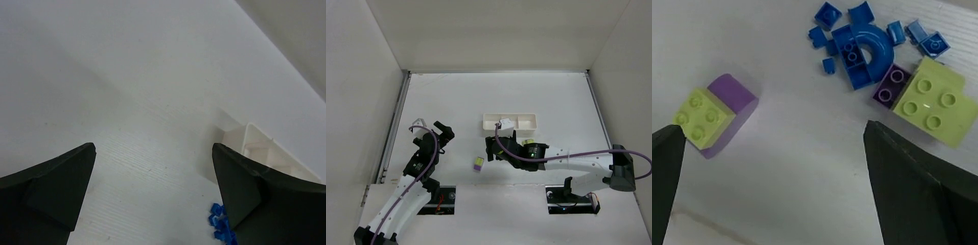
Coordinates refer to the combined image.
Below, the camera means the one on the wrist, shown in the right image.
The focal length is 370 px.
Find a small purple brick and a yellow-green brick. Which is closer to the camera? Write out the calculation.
Small purple brick: at (891, 87), depth ≈ 26.8 cm
Yellow-green brick: at (937, 102), depth ≈ 22.4 cm
Compare the depths: 22.4 < 26.8
Closer to the camera: yellow-green brick
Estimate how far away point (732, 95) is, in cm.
27.6
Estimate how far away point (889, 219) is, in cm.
11.5
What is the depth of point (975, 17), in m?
0.28
